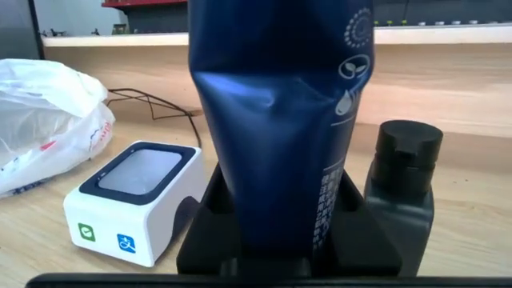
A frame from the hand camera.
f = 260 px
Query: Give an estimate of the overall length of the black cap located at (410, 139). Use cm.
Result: 4.0 centimetres.
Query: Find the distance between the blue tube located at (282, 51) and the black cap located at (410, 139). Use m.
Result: 0.105 metres.
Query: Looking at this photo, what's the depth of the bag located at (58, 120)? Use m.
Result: 0.513 metres.
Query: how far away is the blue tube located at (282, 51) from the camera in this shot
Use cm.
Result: 4.4 centimetres.
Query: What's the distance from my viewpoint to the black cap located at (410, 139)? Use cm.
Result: 12.3 centimetres.
